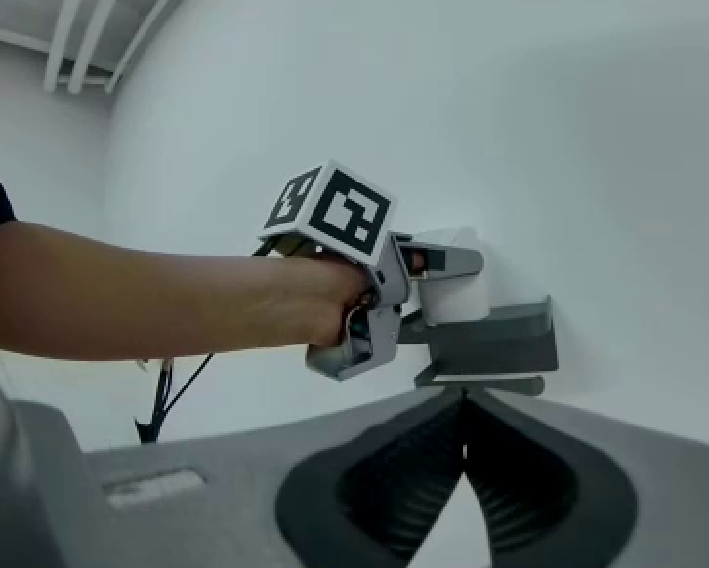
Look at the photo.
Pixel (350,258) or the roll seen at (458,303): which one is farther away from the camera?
roll seen at (458,303)
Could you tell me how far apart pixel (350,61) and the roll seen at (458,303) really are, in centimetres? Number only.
44.2
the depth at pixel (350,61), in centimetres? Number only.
43.6
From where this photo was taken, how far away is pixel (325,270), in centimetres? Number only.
22.7
